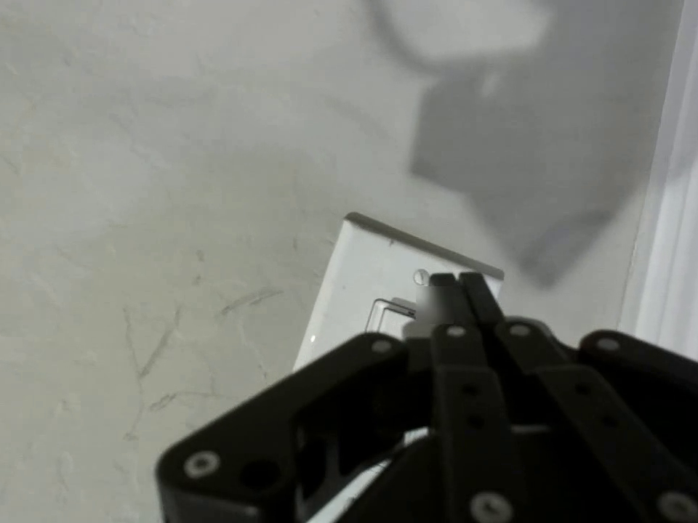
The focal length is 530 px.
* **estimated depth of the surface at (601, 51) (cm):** 27.3
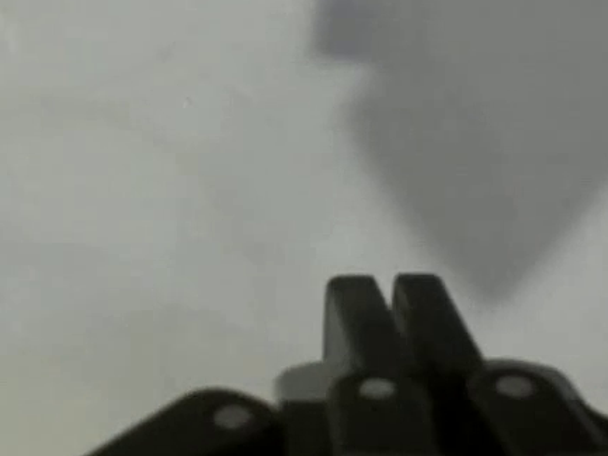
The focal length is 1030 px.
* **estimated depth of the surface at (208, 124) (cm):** 30.4
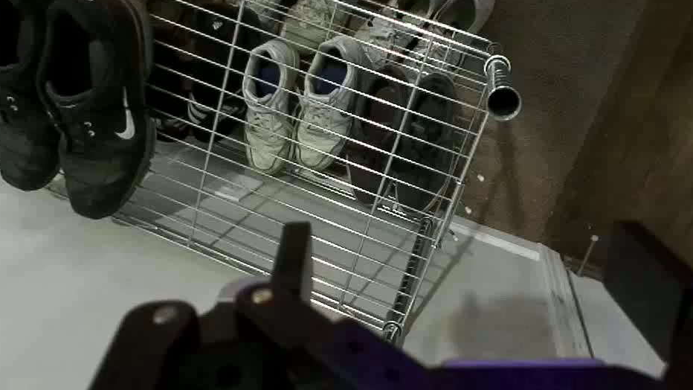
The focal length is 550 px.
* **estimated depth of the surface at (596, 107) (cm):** 103.5
